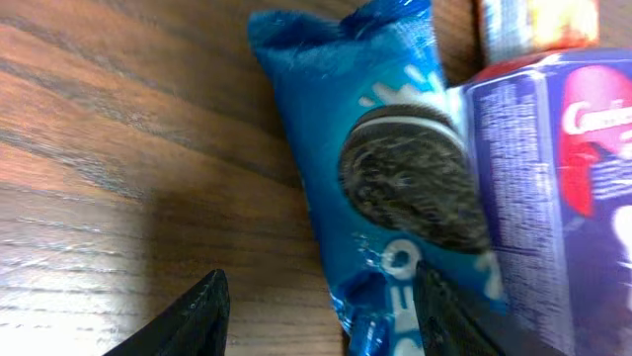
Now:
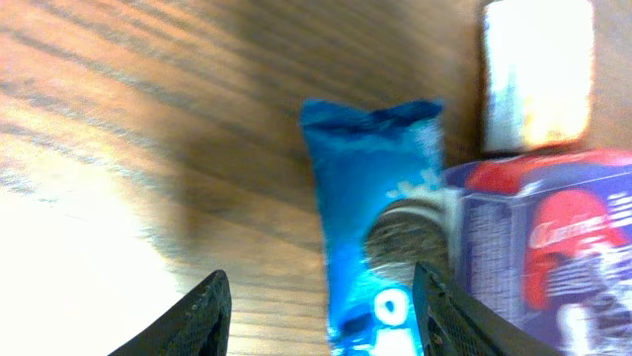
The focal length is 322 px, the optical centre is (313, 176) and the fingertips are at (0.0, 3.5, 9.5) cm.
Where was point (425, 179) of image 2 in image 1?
[412, 78]
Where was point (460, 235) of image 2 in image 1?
[473, 135]
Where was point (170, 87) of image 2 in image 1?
out of view
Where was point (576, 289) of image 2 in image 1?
[629, 188]
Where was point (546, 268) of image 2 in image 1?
[588, 162]
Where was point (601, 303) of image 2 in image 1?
out of view
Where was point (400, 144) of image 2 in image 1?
[379, 47]
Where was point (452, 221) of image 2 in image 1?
[461, 122]
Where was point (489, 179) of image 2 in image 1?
[497, 68]
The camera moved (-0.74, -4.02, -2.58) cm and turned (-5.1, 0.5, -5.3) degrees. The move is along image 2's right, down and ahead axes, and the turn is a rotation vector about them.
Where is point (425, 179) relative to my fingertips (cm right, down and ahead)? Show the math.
Match in image 1: (412, 78)
Lens distortion: small
Corrected for the turn = (412, 78) rotated by (5.1, -0.5, 5.3) degrees = (422, 56)
Shift in y = 56 - 179 = -123 px
Pixels from centre = 56 - 176 = -120 px
Depth = (focal length * move down - pixels from centre * move ahead) / shift = (322 * (-4.02) - (-120) * (-2.58)) / (-123) = (-1294.44 - 309.6) / (-123) = -1604.04 / (-123) = 13.0 cm
Right of the camera = (x - centre x) * depth / focal length = (425 - 313) * 13.0 / 322 = 4.5 cm
Down from the camera = (y - centre y) * depth / focal length = (179 - 176) * 13.0 / 322 = 0.1 cm
Offset = (right, down, depth) - fingertips = (4.5, 0.1, 13.0) - (0.0, 3.5, 9.5) = (4.5, -3.4, 3.5) cm
Would closing now pinch that exact spot? no
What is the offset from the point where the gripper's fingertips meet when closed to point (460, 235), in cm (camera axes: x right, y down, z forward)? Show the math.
Match in image 1: (473, 135)
Lens distortion: small
Corrected for the turn = (473, 135) rotated by (5.1, -0.5, 5.3) degrees = (476, 121)
Shift in y = 121 - 235 = -114 px
Pixels from centre = 121 - 176 = -55 px
Depth = (focal length * move down - pixels from centre * move ahead) / shift = (322 * (-4.02) - (-55) * (-2.58)) / (-114) = (-1294.44 - 141.9) / (-114) = -1436.34 / (-114) = 12.6 cm
Right of the camera = (x - centre x) * depth / focal length = (460 - 313) * 12.6 / 322 = 5.8 cm
Down from the camera = (y - centre y) * depth / focal length = (235 - 176) * 12.6 / 322 = 2.3 cm
Offset = (right, down, depth) - fingertips = (5.8, 2.3, 12.6) - (0.0, 3.5, 9.5) = (5.8, -1.2, 3.1) cm
Would closing now pinch that exact spot? no
